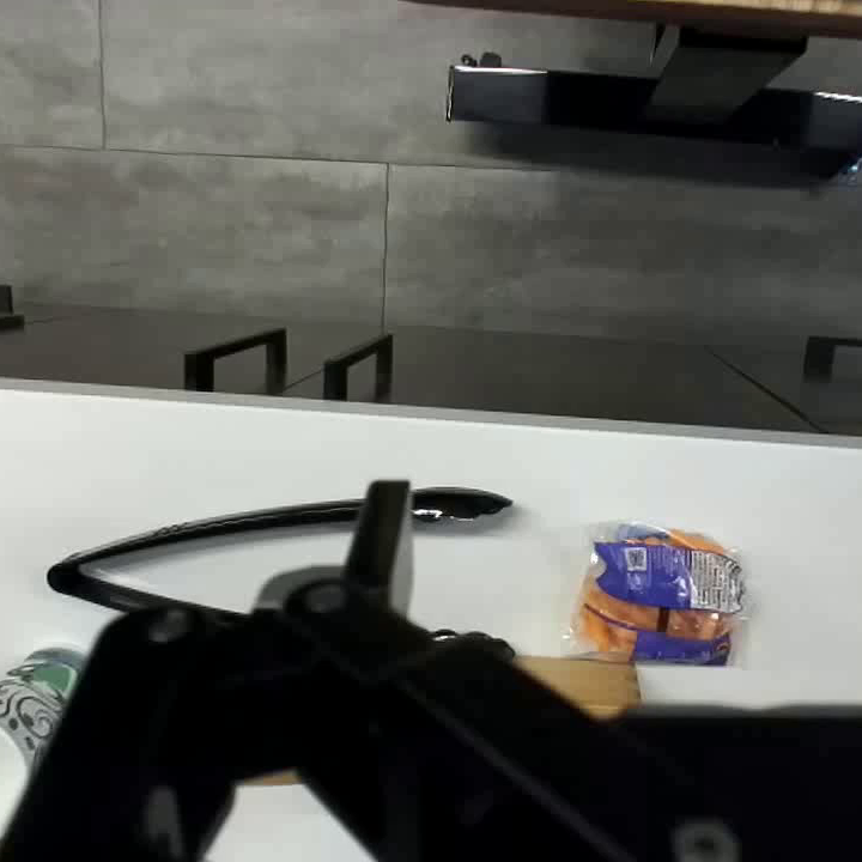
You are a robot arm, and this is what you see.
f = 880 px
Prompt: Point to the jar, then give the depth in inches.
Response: not found

Prompt: Wider than 7 inches? I mean the orange-purple packet. Reply YES or NO.
Response: NO

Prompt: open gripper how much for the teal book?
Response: not visible

